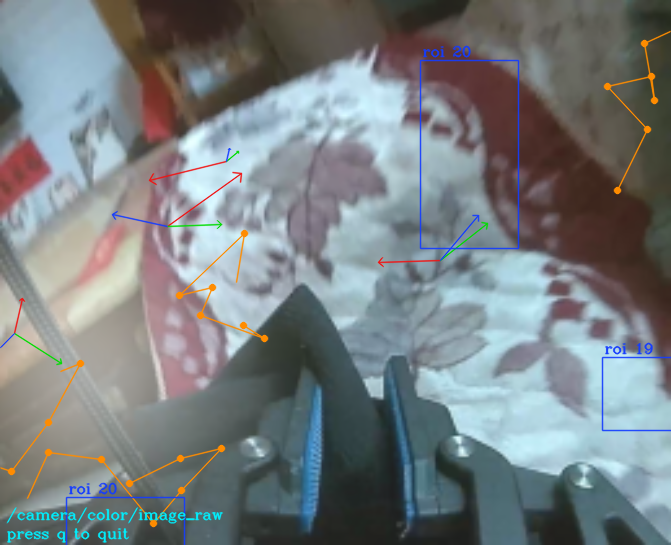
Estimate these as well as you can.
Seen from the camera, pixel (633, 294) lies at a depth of 26.0 cm.
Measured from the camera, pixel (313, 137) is 43.3 cm away.
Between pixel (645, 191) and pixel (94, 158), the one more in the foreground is pixel (645, 191).
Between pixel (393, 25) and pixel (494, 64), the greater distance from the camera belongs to pixel (393, 25).
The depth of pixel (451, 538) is 6.7 cm.
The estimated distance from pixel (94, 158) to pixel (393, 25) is 132.1 cm.
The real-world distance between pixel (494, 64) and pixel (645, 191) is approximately 24.4 cm.
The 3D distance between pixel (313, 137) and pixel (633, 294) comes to 36.0 cm.
